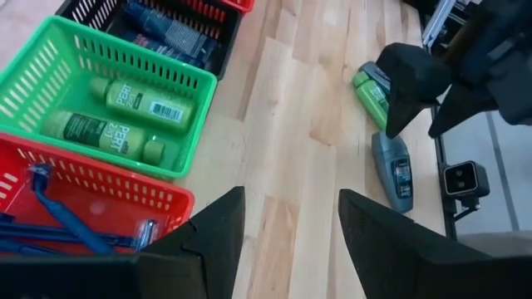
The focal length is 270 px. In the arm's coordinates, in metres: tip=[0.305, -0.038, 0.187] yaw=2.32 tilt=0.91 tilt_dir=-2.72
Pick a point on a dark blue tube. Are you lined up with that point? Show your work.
Dark blue tube: pixel (165, 29)
Where the gripper would land if it went straight down: (208, 255)
Gap right in the image ≈ -0.084 m
Gap up in the image ≈ 0.245 m
Image right, in the arm's axes = (cos(yaw), sin(yaw)) = (cos(2.32), sin(2.32)) = (-0.681, 0.732)
Image up, in the arm's axes = (-sin(yaw), cos(yaw)) = (-0.732, -0.681)
Move = gap right × image right + gap up × image up = -0.084 × (-0.681, 0.732) + 0.245 × (-0.732, -0.681) = (-0.122, -0.228) m
Target = tip + move = (0.305, -0.038) + (-0.122, -0.228) = (0.183, -0.266) m
Distance to move = √((-0.122)² + (-0.228)²) = 0.259 m
Lined up (within 0.02 m)? 0.259 ≥ 0.02, so no
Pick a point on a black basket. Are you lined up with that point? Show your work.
Black basket: pixel (214, 19)
Where the gripper would land if it went straight down: (208, 255)
Gap right in the image ≈ -0.030 m (measured parallel to the ground, though from here the point appears right of the landing spot)
Gap up in the image ≈ 0.271 m
Image right, in the arm's axes = (cos(yaw), sin(yaw)) = (cos(2.32), sin(2.32)) = (-0.681, 0.732)
Image up, in the arm's axes = (-sin(yaw), cos(yaw)) = (-0.732, -0.681)
Move = gap right × image right + gap up × image up = -0.030 × (-0.681, 0.732) + 0.271 × (-0.732, -0.681) = (-0.178, -0.207) m
Target = tip + move = (0.305, -0.038) + (-0.178, -0.207) = (0.127, -0.245) m
Distance to move = √((-0.178)² + (-0.207)²) = 0.273 m
Lined up (within 0.02 m)? 0.273 ≥ 0.02, so no
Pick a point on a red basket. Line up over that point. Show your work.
Red basket: pixel (117, 198)
Where the gripper would land if it went straight down: (208, 255)
Gap right in the image ≈ -0.089 m
Gap up in the image ≈ 0.044 m
Image right, in the arm's axes = (cos(yaw), sin(yaw)) = (cos(2.32), sin(2.32)) = (-0.681, 0.732)
Image up, in the arm's axes = (-sin(yaw), cos(yaw)) = (-0.732, -0.681)
Move = gap right × image right + gap up × image up = -0.089 × (-0.681, 0.732) + 0.044 × (-0.732, -0.681) = (0.028, -0.095) m
Target = tip + move = (0.305, -0.038) + (0.028, -0.095) = (0.333, -0.133) m
Distance to move = √(0.028² + (-0.095)²) = 0.099 m
Lined up to begin with (within 0.02 m)? 0.099 ≥ 0.02, so no
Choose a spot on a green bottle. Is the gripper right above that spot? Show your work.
Green bottle: pixel (135, 100)
Where the gripper would land if it went straight down: (208, 255)
Gap right in the image ≈ -0.092 m
Gap up in the image ≈ 0.137 m
Image right, in the arm's axes = (cos(yaw), sin(yaw)) = (cos(2.32), sin(2.32)) = (-0.681, 0.732)
Image up, in the arm's axes = (-sin(yaw), cos(yaw)) = (-0.732, -0.681)
Move = gap right × image right + gap up × image up = -0.092 × (-0.681, 0.732) + 0.137 × (-0.732, -0.681) = (-0.038, -0.161) m
Target = tip + move = (0.305, -0.038) + (-0.038, -0.161) = (0.267, -0.199) m
Distance to move = √((-0.038)² + (-0.161)²) = 0.165 m
Lined up (within 0.02 m)? 0.165 ≥ 0.02, so no
